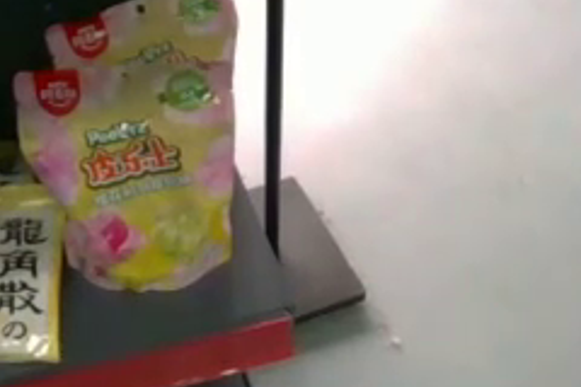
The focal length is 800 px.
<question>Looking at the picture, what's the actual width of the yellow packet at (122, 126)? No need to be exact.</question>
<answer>Approximately 15 centimetres</answer>
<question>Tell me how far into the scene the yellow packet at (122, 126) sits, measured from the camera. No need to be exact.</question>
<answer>Approximately 63 centimetres</answer>
